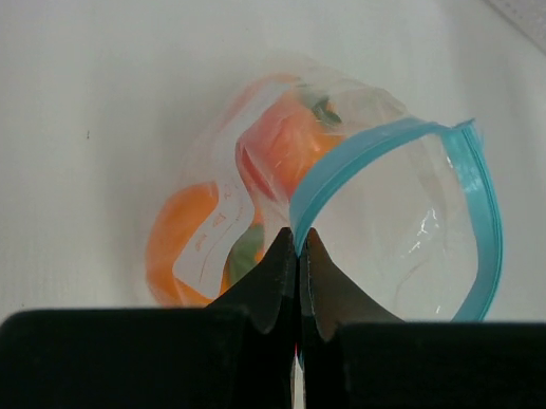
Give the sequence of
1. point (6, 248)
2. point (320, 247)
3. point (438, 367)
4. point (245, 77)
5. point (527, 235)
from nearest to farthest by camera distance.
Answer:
point (438, 367) → point (320, 247) → point (6, 248) → point (245, 77) → point (527, 235)

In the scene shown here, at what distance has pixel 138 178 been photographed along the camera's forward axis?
30.0 centimetres

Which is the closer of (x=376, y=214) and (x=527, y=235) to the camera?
(x=376, y=214)

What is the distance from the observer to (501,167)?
0.392 m

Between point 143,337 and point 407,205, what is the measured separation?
0.337 m

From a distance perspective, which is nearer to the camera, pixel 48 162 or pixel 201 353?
pixel 201 353

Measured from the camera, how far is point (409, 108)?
14.57 inches

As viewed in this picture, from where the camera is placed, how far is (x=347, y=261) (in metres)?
0.332

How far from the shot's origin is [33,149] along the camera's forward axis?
28.4 centimetres

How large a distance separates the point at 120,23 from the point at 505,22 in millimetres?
385

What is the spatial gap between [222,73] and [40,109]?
0.131 m

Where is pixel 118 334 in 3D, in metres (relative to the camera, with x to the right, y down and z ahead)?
(-0.012, 0.011, 0.035)

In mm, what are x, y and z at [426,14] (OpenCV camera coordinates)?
(151, -188, 390)

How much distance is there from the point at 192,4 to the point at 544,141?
372 mm

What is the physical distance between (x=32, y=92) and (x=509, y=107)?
16.76 inches

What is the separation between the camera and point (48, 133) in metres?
0.288

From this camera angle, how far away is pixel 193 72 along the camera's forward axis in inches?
12.60

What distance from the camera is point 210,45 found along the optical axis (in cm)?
32.6

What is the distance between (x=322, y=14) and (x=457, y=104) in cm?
15.6

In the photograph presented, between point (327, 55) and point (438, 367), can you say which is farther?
point (327, 55)

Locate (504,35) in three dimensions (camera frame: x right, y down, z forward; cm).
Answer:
(24.7, -18.0, 41.6)

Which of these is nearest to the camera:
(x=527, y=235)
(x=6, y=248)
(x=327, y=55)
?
(x=6, y=248)

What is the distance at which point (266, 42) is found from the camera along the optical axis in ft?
1.115
